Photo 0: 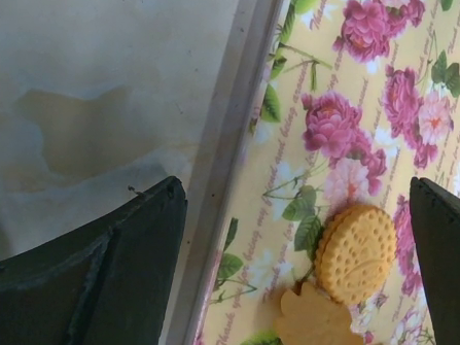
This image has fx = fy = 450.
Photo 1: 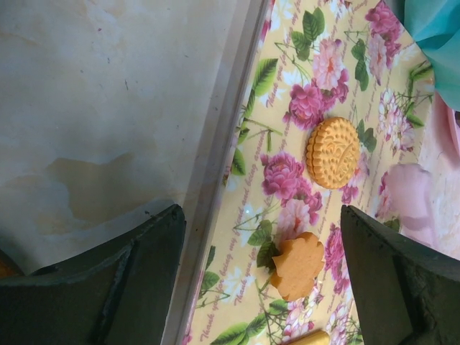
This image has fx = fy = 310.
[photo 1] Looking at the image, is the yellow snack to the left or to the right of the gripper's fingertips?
right
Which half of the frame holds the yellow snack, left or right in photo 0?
right
